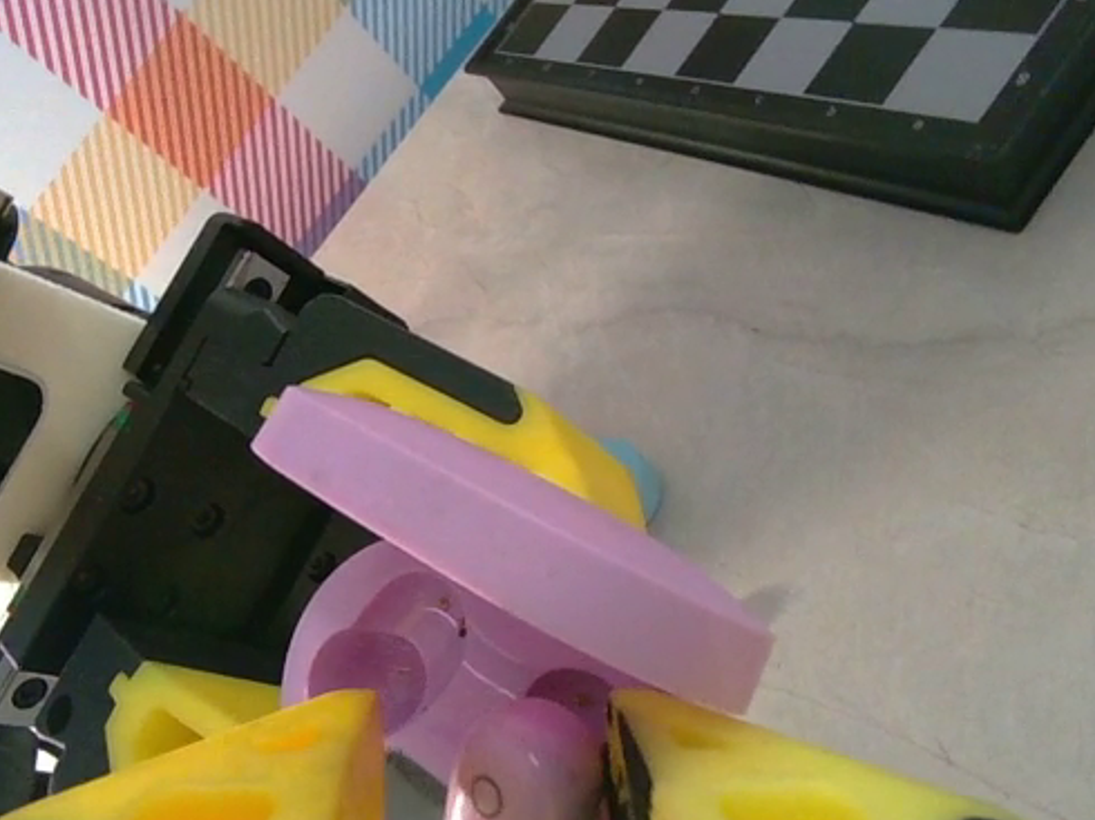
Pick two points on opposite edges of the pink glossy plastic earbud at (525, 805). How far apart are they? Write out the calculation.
True size ≈ 1.6 cm
Edge pixels: (449, 808), (605, 802)
Size in the image = √((605 − 449)² + (808 − 802)²) = 156 px
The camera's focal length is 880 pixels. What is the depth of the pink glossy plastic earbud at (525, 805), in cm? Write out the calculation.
Depth = focal length × true size ÷ size in the image = 880 × 1.6 ÷ 156 = 9.0 cm
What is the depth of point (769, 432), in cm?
36.3
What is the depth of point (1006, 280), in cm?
33.2
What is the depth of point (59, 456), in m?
0.149
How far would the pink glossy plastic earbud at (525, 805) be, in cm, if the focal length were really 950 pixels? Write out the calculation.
Depth = focal length × true size ÷ size in the image = 950 × 1.6 ÷ 156 = 9.7 cm
